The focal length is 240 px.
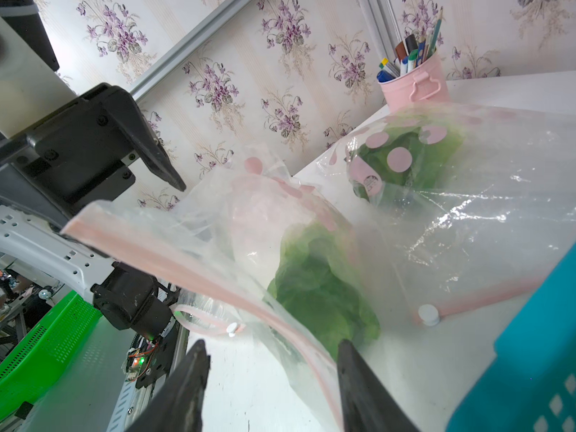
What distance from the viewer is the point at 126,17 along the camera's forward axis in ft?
1.705

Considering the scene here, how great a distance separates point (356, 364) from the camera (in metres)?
0.081

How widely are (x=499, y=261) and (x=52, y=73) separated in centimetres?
39.0

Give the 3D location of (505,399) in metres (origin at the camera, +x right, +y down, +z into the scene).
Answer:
(0.083, 0.066, 0.100)

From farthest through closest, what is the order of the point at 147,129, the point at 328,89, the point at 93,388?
1. the point at 328,89
2. the point at 93,388
3. the point at 147,129

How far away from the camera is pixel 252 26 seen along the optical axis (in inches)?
23.10

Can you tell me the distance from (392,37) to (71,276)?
2.816ft

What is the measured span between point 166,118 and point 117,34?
0.190 metres

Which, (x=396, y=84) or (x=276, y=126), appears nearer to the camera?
(x=396, y=84)

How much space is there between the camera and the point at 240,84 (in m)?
0.630

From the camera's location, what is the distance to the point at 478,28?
0.478 m

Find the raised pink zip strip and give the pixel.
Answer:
[154,255]

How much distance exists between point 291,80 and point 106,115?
575 millimetres

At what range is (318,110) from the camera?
0.699 metres

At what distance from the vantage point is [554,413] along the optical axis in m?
0.105

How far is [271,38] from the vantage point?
0.607 meters

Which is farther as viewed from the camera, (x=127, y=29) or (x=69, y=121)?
(x=127, y=29)

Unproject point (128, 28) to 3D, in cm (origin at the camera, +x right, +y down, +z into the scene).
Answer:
(-36.9, -40.2, 52.7)
